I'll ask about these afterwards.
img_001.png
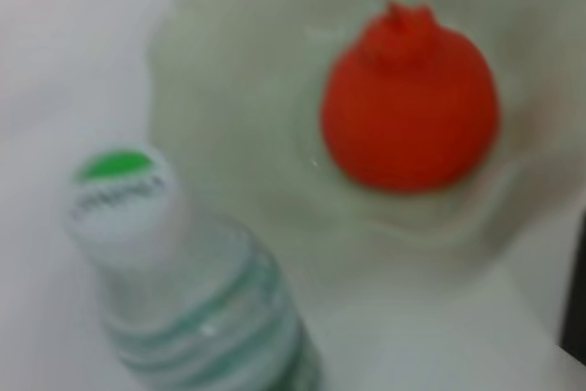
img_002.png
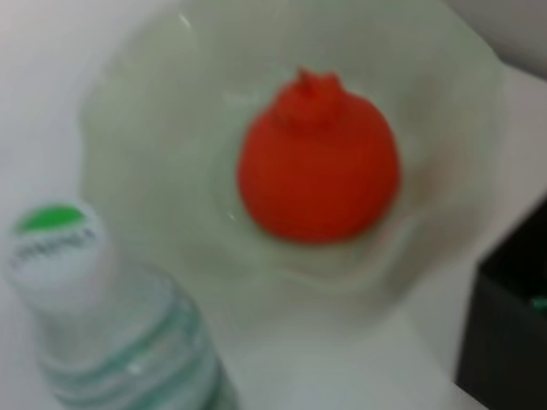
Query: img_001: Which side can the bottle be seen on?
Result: left
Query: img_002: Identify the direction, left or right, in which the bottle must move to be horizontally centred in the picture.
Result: right
